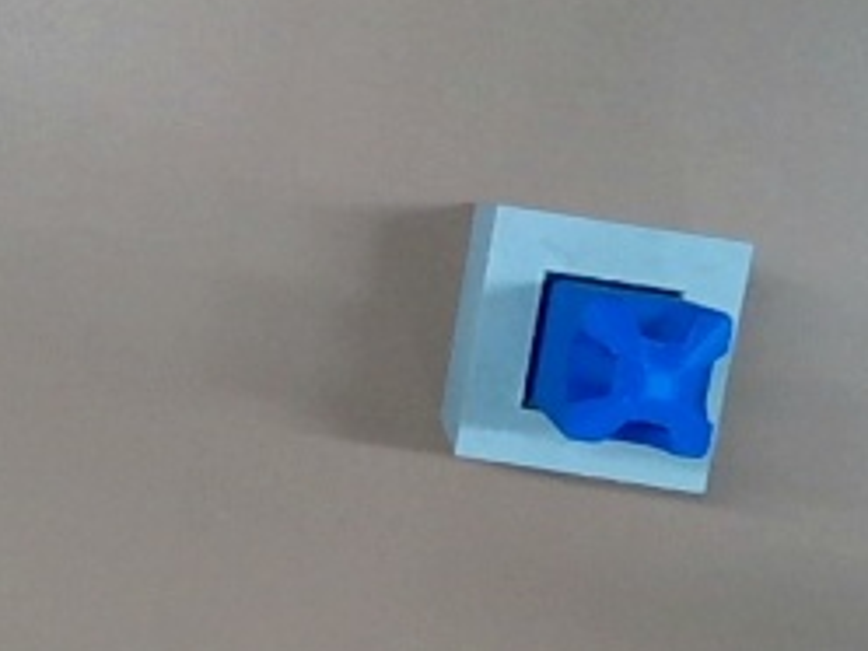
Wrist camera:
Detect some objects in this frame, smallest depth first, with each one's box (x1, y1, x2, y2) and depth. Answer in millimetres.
- blue plastic block: [444, 206, 752, 494]; 415 mm
- light blue square box: [444, 206, 752, 494]; 470 mm

